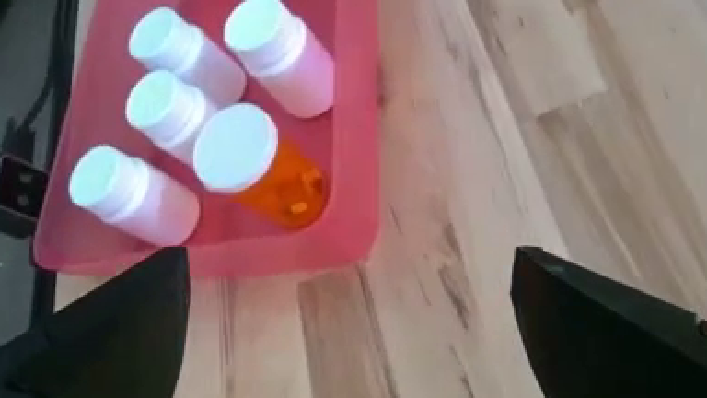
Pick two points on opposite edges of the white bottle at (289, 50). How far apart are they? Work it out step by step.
Physical size ≈ 3.7 cm
Opposite edges: (260, 81), (309, 31)
Apparent size = √((309 - 260)² + (81 - 31)²) = 70 px
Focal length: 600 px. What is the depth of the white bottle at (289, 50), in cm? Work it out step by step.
Depth = focal length × physical size / apparent size = 600 × 3.7 / 70 = 31.7 cm
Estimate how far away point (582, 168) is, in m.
0.27
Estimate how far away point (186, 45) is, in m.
0.35
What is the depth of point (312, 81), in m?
0.34
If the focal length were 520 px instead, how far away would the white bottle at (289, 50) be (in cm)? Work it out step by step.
Depth = focal length × physical size / apparent size = 520 × 3.7 / 70 = 27.5 cm
